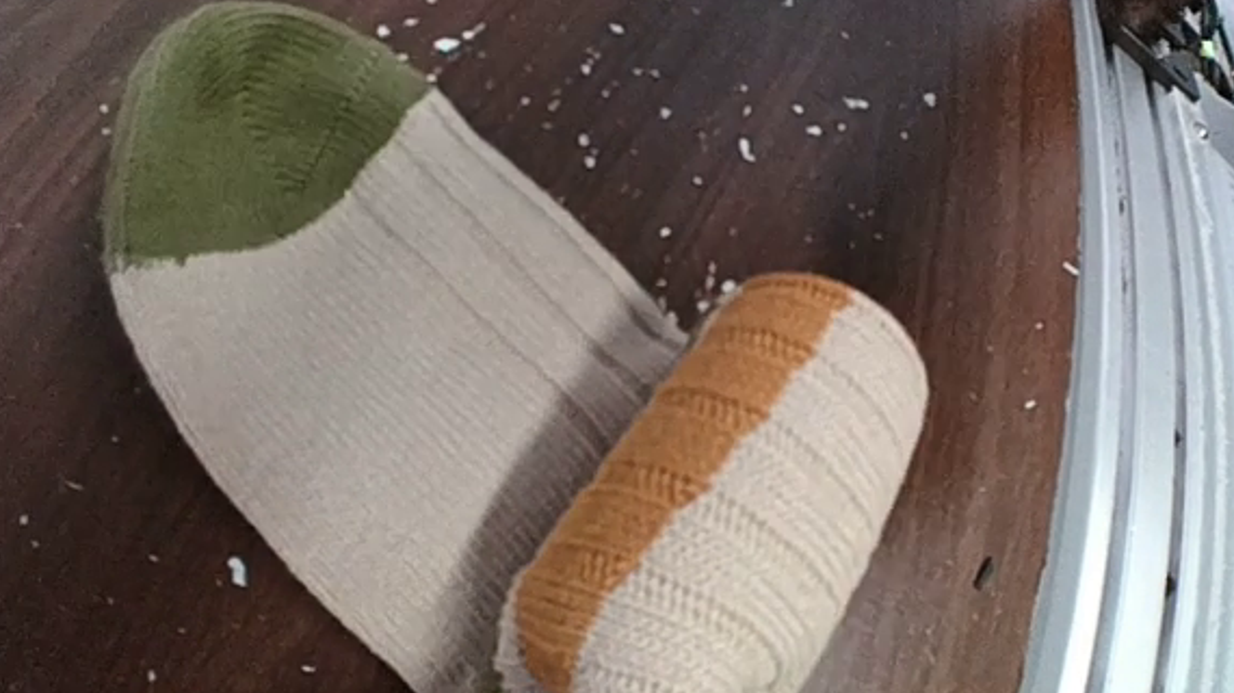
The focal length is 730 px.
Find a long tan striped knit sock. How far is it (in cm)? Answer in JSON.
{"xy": [685, 596], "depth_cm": 7.8}
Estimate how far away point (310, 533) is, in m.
0.103
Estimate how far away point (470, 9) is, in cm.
16.1
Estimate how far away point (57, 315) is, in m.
0.104
